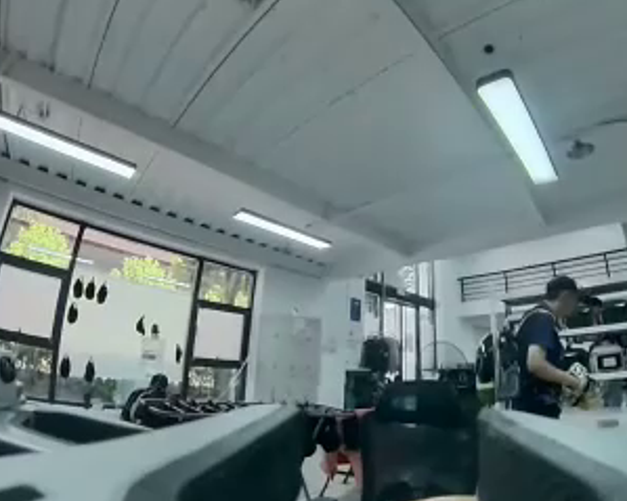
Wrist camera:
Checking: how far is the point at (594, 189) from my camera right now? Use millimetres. Somewhere near 2380 mm.
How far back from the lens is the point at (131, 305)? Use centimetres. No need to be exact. Maybe 395 cm.
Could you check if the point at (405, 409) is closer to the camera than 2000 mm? Yes.
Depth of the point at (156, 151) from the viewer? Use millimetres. It's roughly 2667 mm from the lens.
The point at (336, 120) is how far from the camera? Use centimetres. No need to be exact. Roughly 223 cm from the viewpoint.
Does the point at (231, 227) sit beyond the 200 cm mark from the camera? Yes.
